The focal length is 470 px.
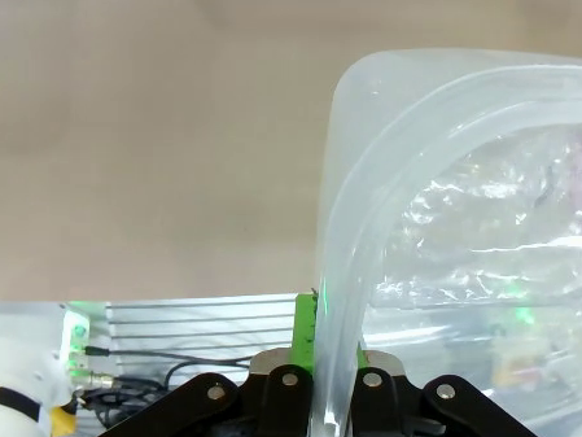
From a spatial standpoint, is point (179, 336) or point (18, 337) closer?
point (18, 337)

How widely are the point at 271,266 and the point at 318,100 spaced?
165 millimetres

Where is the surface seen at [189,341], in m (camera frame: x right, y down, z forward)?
(-0.149, 0.181, 0.666)

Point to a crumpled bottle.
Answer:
[533, 230]

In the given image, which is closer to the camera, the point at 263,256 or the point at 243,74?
the point at 243,74

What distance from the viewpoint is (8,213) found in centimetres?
34.9

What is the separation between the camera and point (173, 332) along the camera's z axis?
650mm

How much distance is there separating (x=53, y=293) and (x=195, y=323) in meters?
0.275

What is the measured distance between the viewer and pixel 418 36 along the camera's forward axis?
34.4 cm

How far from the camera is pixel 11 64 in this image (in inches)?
11.23

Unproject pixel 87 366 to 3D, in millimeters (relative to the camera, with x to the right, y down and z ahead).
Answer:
(-281, 204, 587)

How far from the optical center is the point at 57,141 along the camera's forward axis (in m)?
0.328

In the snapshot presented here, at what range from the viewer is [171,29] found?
303 mm

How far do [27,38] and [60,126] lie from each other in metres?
0.072

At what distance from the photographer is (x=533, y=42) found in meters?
0.365

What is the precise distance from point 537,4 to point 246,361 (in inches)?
24.73

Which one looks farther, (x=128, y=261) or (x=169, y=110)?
(x=128, y=261)

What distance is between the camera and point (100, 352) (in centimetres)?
59.5
